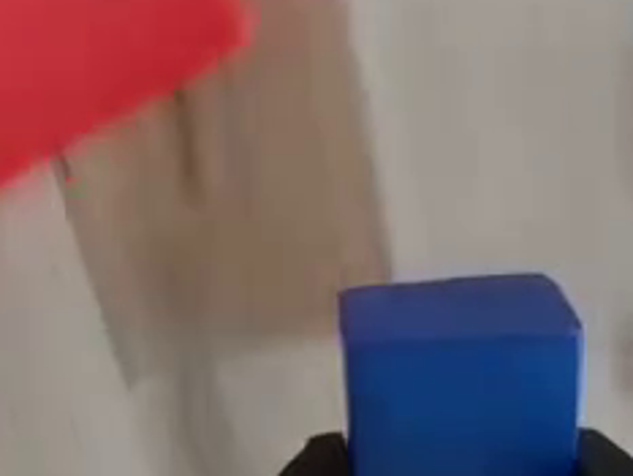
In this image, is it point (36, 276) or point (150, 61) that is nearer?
point (150, 61)

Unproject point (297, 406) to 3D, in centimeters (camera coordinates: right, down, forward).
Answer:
(-0.3, 2.7, 13.7)

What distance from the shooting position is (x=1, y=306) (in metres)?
0.13

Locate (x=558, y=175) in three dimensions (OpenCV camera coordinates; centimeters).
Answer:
(3.5, -0.9, 12.6)

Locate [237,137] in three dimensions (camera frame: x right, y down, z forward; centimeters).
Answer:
(-1.1, -1.4, 12.5)

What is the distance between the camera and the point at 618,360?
0.443ft

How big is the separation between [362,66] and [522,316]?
4.5cm

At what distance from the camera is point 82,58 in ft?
0.35

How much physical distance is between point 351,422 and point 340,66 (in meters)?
0.05

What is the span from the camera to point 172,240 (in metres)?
0.13

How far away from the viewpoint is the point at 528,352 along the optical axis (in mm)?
89

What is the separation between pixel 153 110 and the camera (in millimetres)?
123

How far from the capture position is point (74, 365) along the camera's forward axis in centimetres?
13.4

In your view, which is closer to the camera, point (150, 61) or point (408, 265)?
point (150, 61)

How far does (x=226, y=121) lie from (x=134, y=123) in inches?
0.50

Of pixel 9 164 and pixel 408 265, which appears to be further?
pixel 408 265

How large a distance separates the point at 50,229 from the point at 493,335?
0.07 meters

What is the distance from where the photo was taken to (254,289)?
0.430 feet

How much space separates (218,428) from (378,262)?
0.04 m

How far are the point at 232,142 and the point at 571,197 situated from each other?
0.162ft

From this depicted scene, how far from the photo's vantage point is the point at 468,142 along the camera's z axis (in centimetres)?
12.5
